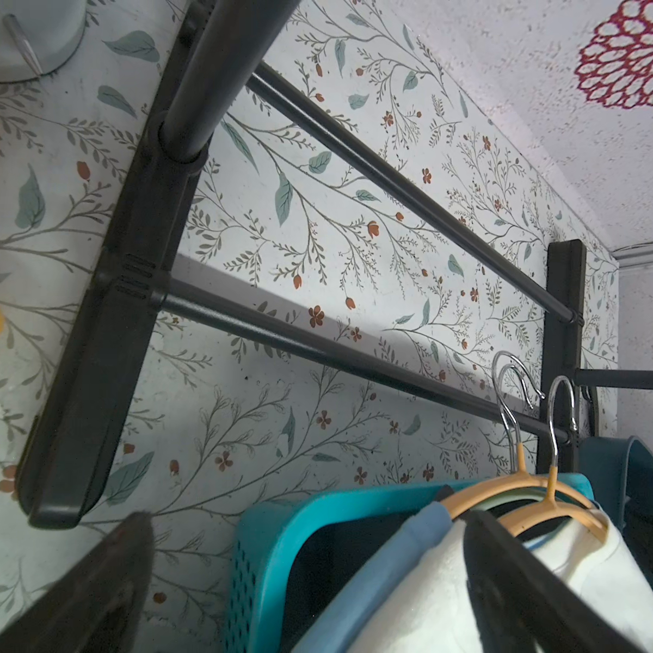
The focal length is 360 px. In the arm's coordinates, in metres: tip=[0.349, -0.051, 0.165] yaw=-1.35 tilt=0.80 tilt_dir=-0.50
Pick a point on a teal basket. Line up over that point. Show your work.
Teal basket: pixel (265, 572)
Going straight down, the gripper lands at: (173, 434)
Gap right in the picture ≈ 0.012 m
Gap up in the picture ≈ -0.037 m
Picture right, in the arm's axes = (cos(yaw), sin(yaw)) = (cos(-1.35), sin(-1.35)) = (0.219, -0.976)
Picture up, in the arm's axes = (-sin(yaw), cos(yaw)) = (0.976, 0.219)
Move = gap right · picture right + gap up · picture up = 0.012 · (0.219, -0.976) + (-0.037) · (0.976, 0.219) = (-0.033, -0.020) m
Target = tip + move = (0.349, -0.051) + (-0.033, -0.020) = (0.316, -0.071) m
Length of the move = √((-0.033)² + (-0.020)²) = 0.039 m
Lined up to begin with (within 0.02 m)? 0.039 ≥ 0.02, so no
